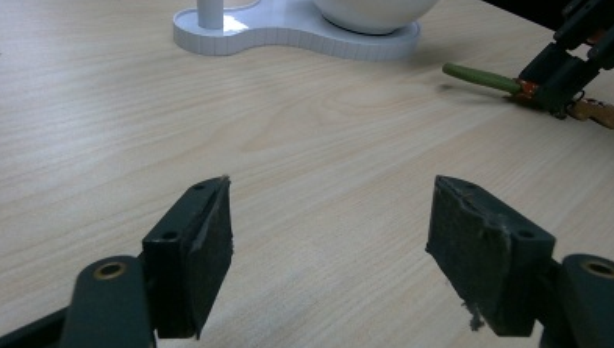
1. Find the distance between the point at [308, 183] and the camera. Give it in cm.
Estimated at 18.1 cm.
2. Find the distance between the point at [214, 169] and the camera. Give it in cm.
Estimated at 17.6 cm.
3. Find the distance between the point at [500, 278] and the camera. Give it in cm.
Estimated at 6.9 cm.
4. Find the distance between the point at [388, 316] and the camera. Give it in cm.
Estimated at 13.5 cm.
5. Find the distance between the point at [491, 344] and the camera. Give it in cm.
Estimated at 13.4 cm.
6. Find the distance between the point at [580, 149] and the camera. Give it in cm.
Estimated at 25.8 cm.
